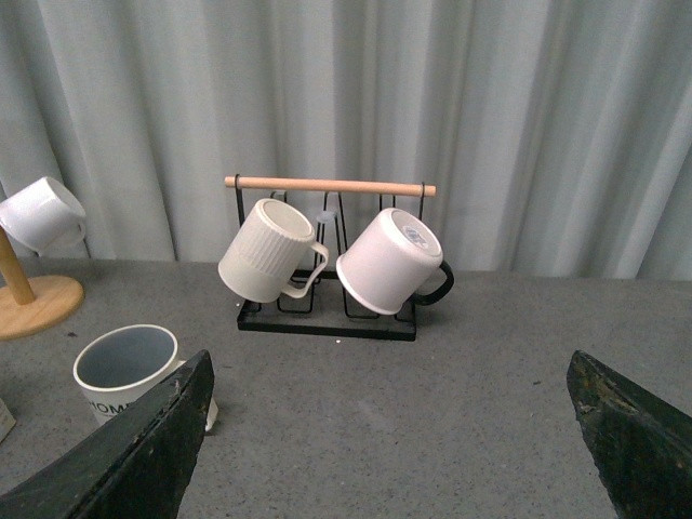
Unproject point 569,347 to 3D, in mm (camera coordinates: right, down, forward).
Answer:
(275, 103, 530)

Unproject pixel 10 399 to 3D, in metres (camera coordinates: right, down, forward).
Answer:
(-0.354, 0.142, 0.449)

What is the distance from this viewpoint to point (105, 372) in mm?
384

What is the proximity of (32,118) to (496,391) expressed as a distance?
2.275 feet

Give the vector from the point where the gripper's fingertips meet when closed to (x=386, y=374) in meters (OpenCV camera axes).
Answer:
(0.037, 0.101, 0.385)

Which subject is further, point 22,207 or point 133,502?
point 22,207

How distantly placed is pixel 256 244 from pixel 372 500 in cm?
27.1

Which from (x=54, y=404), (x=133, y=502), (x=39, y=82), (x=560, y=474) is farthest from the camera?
(x=39, y=82)

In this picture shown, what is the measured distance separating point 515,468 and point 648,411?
1.185 feet

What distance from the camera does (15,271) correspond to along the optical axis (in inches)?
22.13

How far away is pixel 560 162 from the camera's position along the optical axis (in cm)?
63.0

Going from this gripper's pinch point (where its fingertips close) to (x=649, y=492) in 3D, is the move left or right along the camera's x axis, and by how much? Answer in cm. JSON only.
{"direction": "right", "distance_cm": 4.6}

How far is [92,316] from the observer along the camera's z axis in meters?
0.574

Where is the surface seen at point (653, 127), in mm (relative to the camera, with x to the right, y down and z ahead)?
(423, -190, 588)

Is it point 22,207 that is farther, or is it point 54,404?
point 22,207

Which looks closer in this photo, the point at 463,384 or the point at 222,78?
the point at 463,384

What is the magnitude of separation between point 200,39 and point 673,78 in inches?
23.86

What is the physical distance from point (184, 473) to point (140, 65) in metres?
0.620

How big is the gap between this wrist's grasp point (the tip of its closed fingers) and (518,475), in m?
0.355

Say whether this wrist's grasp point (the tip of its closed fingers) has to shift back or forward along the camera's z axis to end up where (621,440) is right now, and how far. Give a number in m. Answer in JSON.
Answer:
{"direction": "back", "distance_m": 0.019}

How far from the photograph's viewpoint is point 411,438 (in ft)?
1.353

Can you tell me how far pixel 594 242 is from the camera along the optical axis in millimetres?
684

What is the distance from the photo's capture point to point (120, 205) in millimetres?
647

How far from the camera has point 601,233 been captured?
67.9 cm

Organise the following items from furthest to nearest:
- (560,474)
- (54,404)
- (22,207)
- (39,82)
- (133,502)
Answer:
(39,82) → (22,207) → (54,404) → (560,474) → (133,502)

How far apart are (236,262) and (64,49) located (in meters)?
0.346

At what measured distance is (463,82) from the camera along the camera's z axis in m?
0.599
